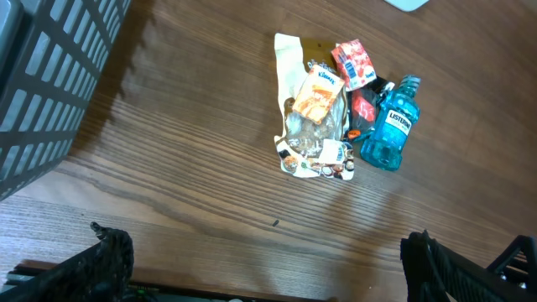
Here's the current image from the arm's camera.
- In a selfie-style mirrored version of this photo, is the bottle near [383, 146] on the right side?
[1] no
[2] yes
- 1
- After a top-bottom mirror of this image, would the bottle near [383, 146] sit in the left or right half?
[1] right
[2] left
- 1
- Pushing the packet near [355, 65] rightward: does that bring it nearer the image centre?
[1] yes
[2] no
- 2
